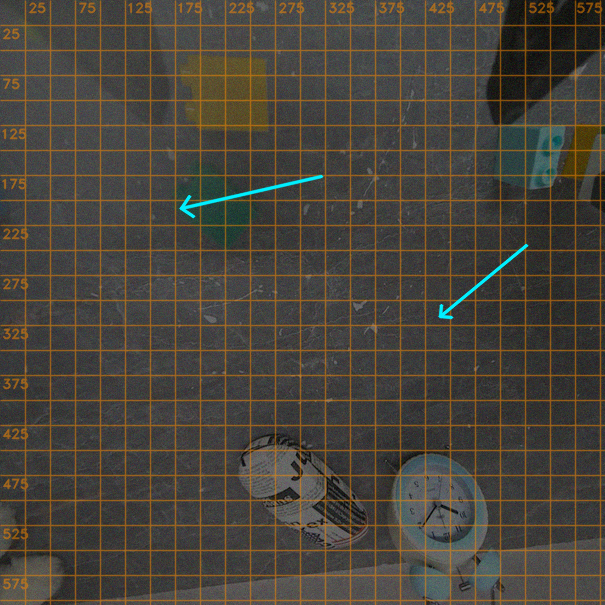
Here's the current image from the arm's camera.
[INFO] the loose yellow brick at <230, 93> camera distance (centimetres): 17.7
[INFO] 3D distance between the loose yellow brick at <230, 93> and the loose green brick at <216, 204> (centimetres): 5.5
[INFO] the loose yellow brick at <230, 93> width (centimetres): 3.9
